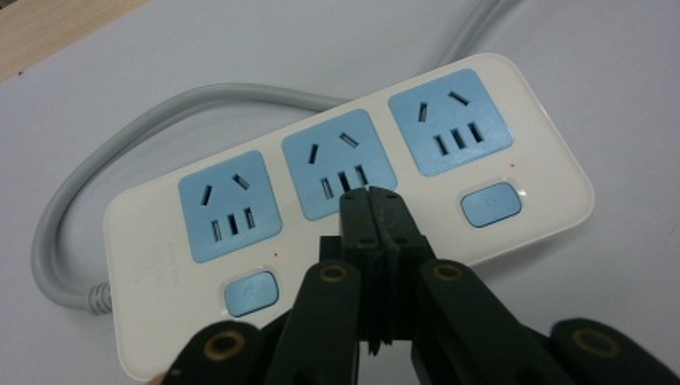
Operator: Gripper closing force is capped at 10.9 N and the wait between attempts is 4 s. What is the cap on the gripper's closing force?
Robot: 10.9 N
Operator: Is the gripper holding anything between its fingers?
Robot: No, it doesn't appear to be holding anything
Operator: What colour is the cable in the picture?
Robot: Grey
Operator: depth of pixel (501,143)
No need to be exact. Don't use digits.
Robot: Five inches
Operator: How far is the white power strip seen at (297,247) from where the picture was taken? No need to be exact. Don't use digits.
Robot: Five inches
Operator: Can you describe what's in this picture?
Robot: A black robot gripper is in front of a white power strip with blue socket panels and a grey cord, lying on a pale surface.
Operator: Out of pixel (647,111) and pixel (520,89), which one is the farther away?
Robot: Pixel (647,111)
